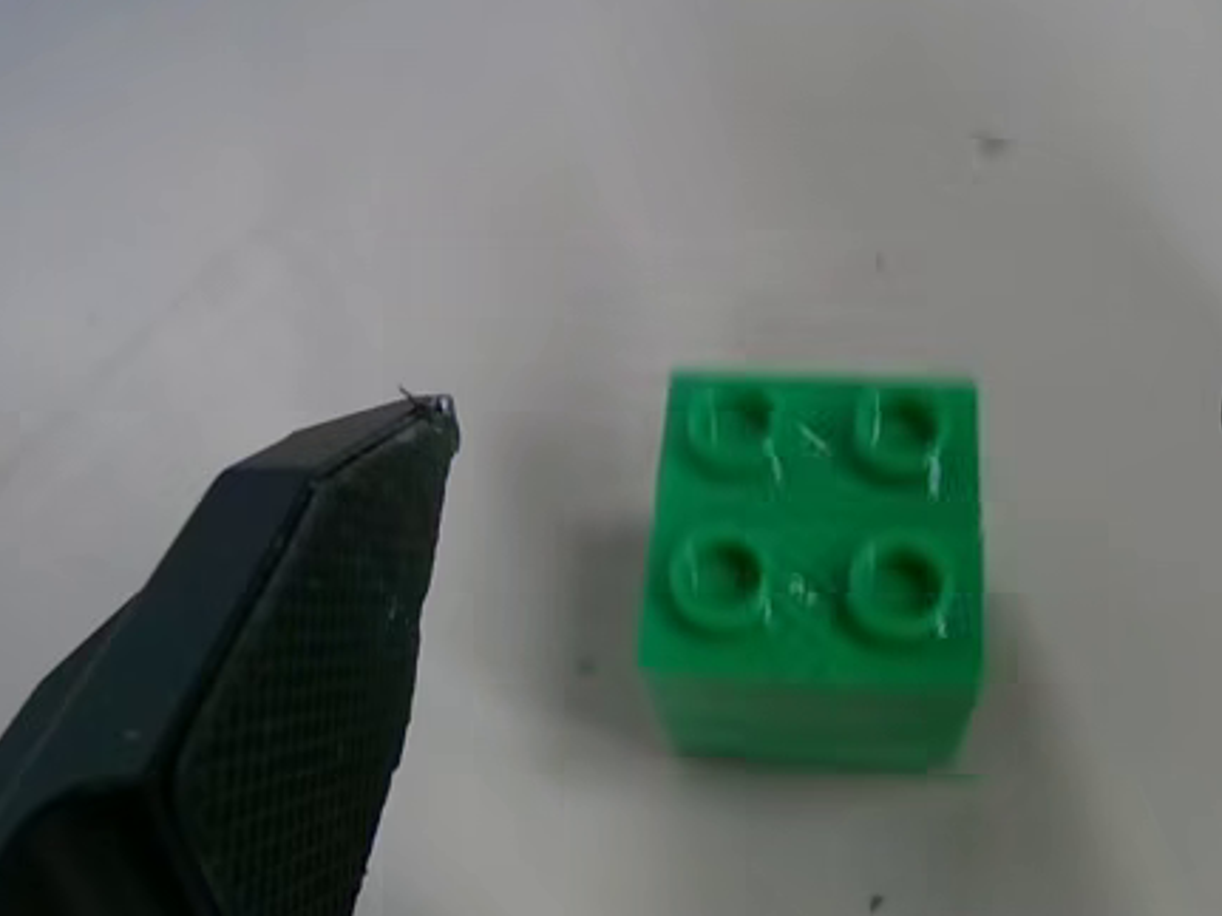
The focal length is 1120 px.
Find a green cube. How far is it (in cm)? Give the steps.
Location: (820, 568)
Opposite edges: (646, 566), (981, 576)
Span in pixels = √((981 − 646)² + (576 − 566)²) = 335 px
Physical span ≈ 3.4 cm
Depth = focal length × physical span ÷ span in pixels = 1120 × 3.4 ÷ 335 = 11.4 cm
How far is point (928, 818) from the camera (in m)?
0.130
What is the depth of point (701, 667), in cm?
10.9
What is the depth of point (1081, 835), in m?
0.126
